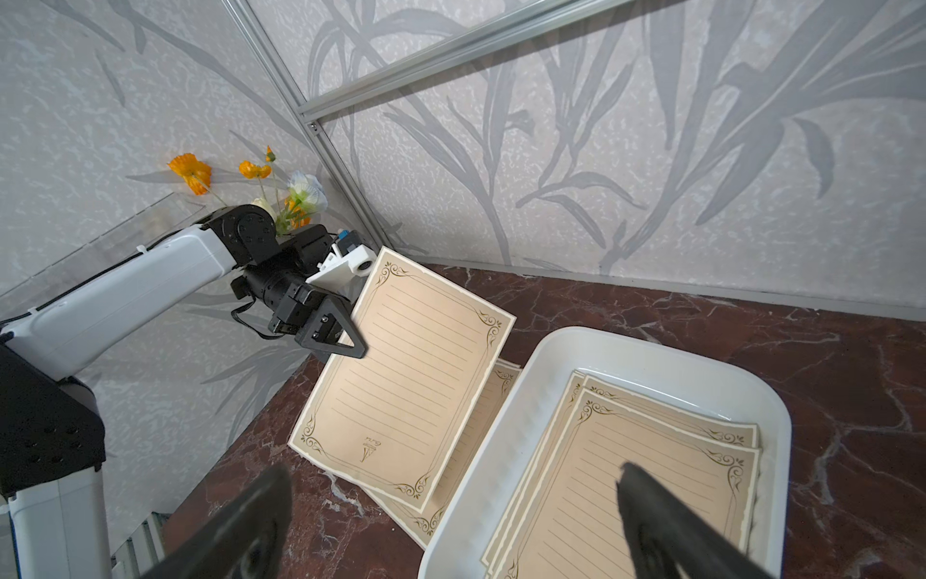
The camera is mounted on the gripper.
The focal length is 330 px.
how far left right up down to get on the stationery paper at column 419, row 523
Left 4.5 centimetres and down 35.4 centimetres
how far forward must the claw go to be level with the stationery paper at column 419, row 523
19.1 centimetres
